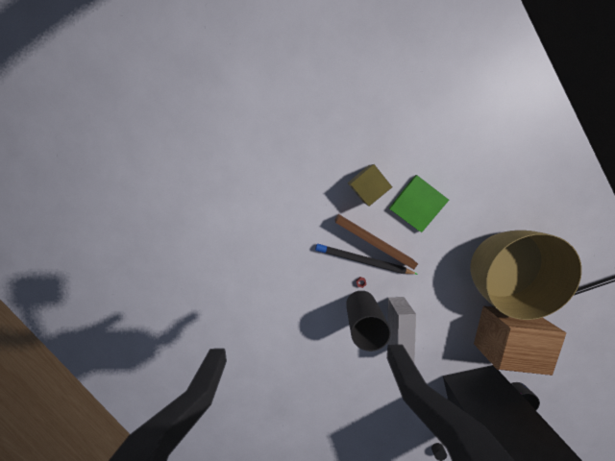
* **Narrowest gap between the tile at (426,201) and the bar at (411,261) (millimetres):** 35
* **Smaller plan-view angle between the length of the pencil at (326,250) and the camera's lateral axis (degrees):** 15
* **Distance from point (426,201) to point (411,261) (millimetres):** 79
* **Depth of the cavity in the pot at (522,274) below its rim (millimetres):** 46
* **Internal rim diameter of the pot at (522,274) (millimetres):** 104
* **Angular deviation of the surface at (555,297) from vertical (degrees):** 3
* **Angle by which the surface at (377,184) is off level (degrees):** 0
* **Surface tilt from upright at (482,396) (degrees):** 0
